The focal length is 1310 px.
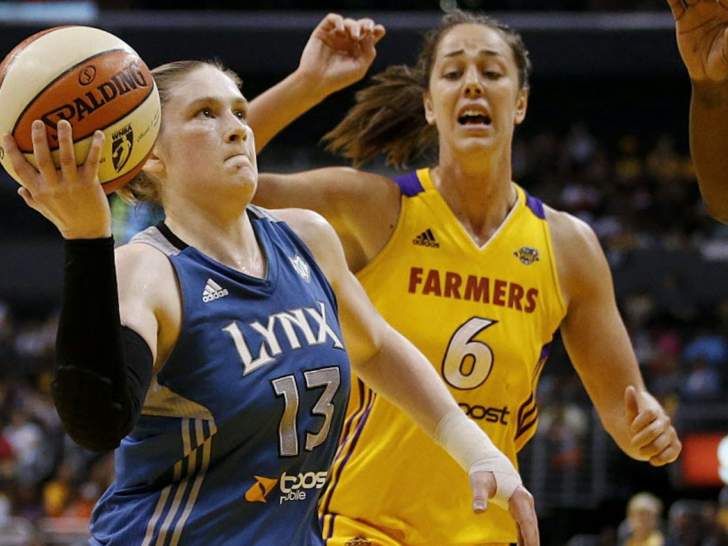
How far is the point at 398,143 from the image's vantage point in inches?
203

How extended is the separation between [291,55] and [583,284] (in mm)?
19094

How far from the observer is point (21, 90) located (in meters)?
2.99

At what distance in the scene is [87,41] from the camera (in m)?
3.15

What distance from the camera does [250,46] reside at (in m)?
23.2

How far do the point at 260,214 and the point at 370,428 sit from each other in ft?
3.65

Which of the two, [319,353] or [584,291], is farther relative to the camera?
[584,291]

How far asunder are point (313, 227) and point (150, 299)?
770 mm

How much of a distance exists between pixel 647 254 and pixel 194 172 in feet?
57.7

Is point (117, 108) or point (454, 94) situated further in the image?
point (454, 94)

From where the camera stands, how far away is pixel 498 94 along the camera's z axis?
4.71 meters

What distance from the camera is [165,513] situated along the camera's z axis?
3.20m

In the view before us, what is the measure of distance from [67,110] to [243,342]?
0.70 m

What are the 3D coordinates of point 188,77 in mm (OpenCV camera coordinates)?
(-474, -526, 3534)

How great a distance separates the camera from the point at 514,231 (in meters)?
4.75

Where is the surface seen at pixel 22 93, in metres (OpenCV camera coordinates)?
(-0.78, -0.41, 2.99)

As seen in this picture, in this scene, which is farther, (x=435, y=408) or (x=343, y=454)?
(x=343, y=454)

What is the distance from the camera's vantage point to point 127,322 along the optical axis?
298cm

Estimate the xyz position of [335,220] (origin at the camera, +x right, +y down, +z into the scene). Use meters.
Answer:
(-0.10, -0.19, 4.61)

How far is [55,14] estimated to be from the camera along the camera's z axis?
23.0 m

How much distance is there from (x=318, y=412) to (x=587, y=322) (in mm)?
1697

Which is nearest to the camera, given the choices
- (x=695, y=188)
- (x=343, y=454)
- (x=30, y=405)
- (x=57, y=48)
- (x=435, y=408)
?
(x=57, y=48)

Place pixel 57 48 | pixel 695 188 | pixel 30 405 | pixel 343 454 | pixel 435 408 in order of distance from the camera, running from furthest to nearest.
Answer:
pixel 695 188, pixel 30 405, pixel 343 454, pixel 435 408, pixel 57 48
